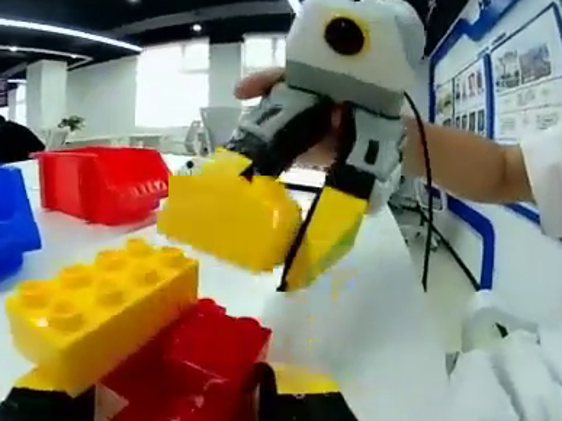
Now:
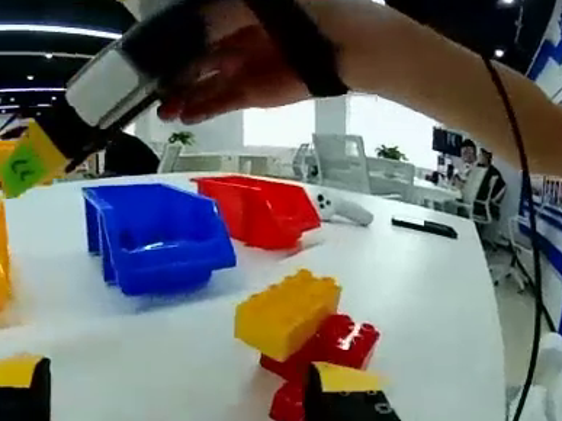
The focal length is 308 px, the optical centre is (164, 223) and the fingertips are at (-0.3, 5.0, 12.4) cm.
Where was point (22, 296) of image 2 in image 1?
out of view
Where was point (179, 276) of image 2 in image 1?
out of view
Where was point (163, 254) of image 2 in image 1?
out of view
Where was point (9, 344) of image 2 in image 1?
out of view
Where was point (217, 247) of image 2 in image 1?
[18, 227]
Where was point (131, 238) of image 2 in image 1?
out of view
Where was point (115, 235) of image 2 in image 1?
out of view
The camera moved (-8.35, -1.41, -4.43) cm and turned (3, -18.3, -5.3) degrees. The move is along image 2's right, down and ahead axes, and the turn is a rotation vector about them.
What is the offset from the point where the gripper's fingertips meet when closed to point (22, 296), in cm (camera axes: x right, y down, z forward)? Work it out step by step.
Same point in image 1: out of view, so can't triangulate
Depth by eye ≈ 25.7 cm
Right of the camera ≈ -13.1 cm
Down from the camera ≈ 6.8 cm
From the fingertips = (right, down, depth) - fingertips = (-13.1, 6.8, 25.7) - (-0.3, 5.0, 12.4) = (-12.8, 1.8, 13.3) cm
Between the fingers? no
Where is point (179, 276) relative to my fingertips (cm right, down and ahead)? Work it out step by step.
Same point in image 1: out of view, so can't triangulate
Depth by eye ≈ 25.7 cm
Right of the camera = (x - centre x) * depth / focal length = (179 - 164) * 25.7 / 308 = 1.3 cm
Down from the camera = (y - centre y) * depth / focal length = (276 - 223) * 25.7 / 308 = 4.4 cm
From the fingertips = (right, down, depth) - fingertips = (1.3, 4.4, 25.7) - (-0.3, 5.0, 12.4) = (1.6, -0.6, 13.3) cm
Between the fingers? no
